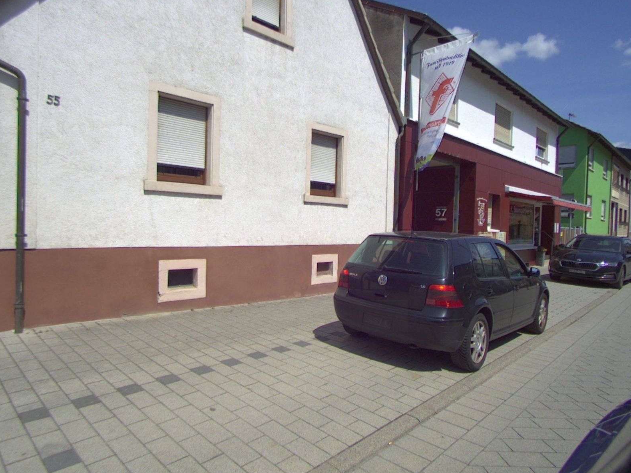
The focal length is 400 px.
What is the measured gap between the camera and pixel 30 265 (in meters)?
4.65

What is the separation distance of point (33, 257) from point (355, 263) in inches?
156

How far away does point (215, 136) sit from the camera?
6.37 m

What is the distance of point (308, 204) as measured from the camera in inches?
312

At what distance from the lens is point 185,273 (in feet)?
20.6

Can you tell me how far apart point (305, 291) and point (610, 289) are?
8.81m

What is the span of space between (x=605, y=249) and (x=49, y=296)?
558 inches

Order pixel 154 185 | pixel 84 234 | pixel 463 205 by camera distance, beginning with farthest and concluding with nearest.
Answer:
1. pixel 463 205
2. pixel 154 185
3. pixel 84 234

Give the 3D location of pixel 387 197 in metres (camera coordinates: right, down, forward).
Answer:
(1.72, -0.89, 9.72)

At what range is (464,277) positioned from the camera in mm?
4226

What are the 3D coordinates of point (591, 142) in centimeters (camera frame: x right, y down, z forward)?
(1646, -541, 2492)

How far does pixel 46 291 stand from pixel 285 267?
12.8ft

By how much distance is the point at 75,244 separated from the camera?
5.02 metres

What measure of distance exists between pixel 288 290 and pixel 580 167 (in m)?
24.6

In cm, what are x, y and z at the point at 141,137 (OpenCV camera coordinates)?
(-253, -138, 556)

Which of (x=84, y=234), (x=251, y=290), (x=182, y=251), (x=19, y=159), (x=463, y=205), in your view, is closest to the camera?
(x=19, y=159)

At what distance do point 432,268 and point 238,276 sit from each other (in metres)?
3.53

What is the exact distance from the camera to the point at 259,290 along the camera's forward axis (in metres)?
7.11

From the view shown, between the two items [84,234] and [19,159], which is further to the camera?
[84,234]

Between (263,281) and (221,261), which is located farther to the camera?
(263,281)

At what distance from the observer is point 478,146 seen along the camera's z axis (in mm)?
12883

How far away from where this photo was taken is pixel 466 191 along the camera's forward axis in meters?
13.2

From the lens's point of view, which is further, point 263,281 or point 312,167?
point 312,167
